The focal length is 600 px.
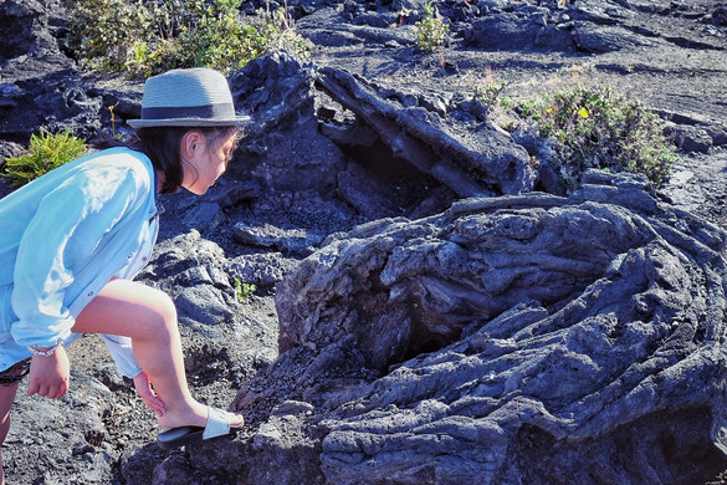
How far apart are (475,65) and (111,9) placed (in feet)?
21.6

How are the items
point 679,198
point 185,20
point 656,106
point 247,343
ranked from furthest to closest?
point 185,20 > point 656,106 > point 679,198 > point 247,343

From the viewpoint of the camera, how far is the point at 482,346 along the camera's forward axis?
213 centimetres

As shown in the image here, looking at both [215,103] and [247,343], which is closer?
[215,103]

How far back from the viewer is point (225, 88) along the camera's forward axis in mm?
1840

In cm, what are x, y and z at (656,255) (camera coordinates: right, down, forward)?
(107, 5, 223)

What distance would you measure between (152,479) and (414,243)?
1.39 meters

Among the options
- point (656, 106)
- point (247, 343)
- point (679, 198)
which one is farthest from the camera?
point (656, 106)

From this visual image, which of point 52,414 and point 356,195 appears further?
point 356,195

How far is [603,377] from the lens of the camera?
72.8 inches

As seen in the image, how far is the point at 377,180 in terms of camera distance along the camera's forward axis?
19.0 feet

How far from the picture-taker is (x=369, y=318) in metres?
2.67

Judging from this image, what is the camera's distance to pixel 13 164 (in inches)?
253

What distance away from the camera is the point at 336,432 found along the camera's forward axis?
1.87 m

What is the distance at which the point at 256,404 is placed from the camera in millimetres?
2431

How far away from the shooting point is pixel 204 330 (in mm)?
3511

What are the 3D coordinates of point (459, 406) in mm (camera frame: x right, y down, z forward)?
(292, 502, 1838)

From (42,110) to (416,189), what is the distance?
17.2ft

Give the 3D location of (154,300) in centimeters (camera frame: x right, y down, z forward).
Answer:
(-63, 17, 177)

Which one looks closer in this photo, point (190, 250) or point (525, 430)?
point (525, 430)

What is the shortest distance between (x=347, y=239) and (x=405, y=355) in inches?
23.9

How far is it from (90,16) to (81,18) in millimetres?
560

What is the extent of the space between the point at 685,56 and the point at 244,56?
8844 millimetres
